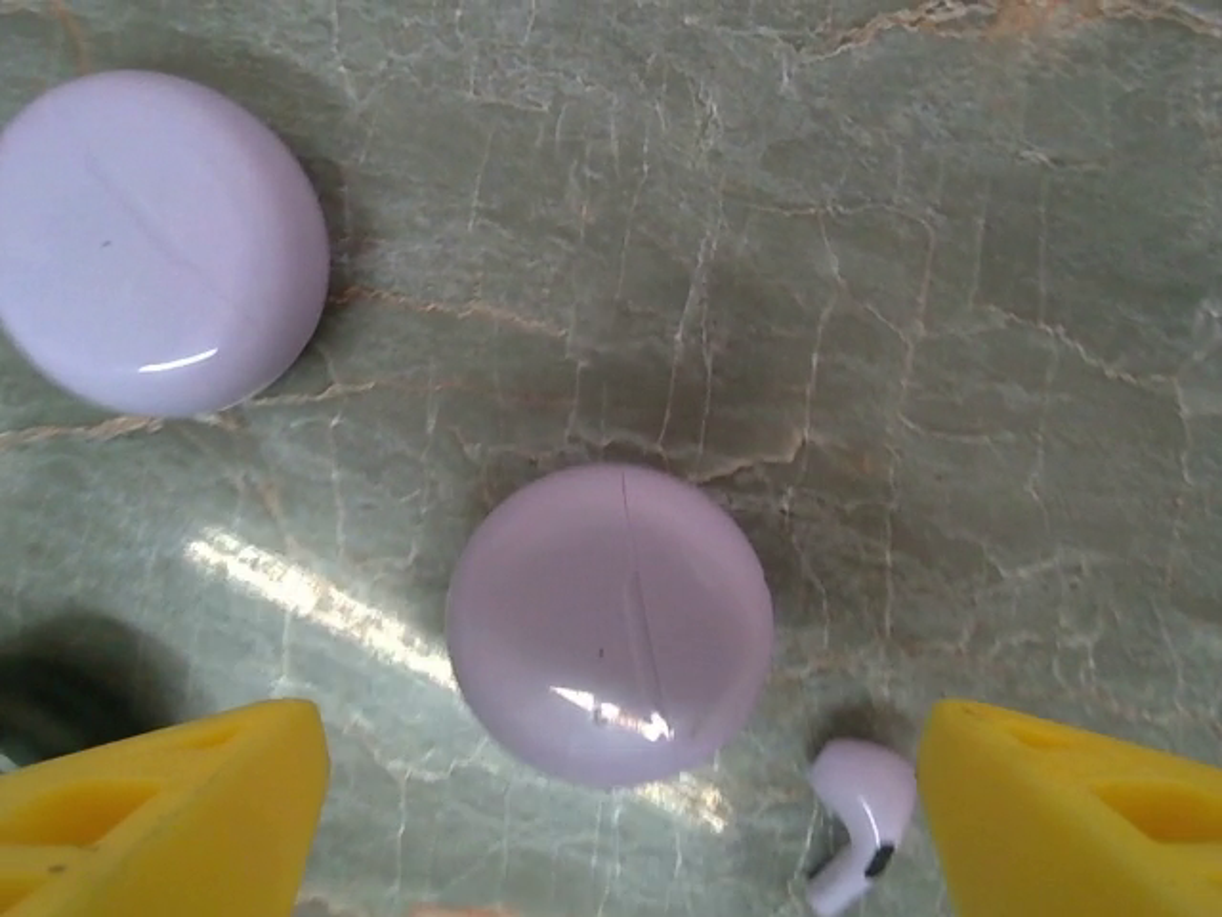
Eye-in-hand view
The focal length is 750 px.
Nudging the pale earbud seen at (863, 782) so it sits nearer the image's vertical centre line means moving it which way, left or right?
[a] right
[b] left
b
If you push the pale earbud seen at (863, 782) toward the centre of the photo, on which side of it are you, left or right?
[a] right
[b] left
a
